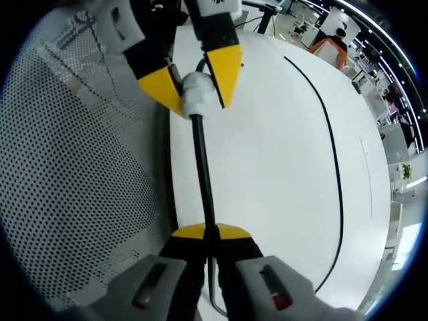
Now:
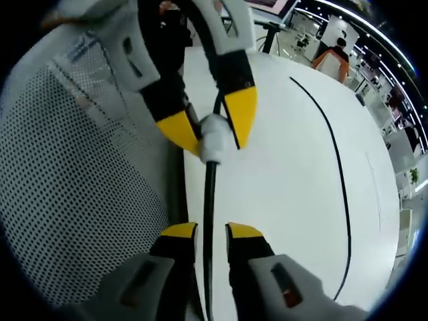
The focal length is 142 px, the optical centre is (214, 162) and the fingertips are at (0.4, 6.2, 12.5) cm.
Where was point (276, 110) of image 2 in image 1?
[268, 86]
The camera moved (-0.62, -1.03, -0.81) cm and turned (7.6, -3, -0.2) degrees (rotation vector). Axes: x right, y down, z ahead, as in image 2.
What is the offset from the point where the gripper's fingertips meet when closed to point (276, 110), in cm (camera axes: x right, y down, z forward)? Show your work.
In image 1: (268, 86)
Lens distortion: too large to triangulate
Estimated depth ≈ 25.8 cm
Right of the camera ≈ 12.8 cm
Down from the camera ≈ -10.8 cm
Offset = (right, down, depth) - fingertips = (12.8, -10.8, 25.8) - (0.4, 6.2, 12.5) = (12.4, -17.0, 13.3) cm
Between the fingers? no
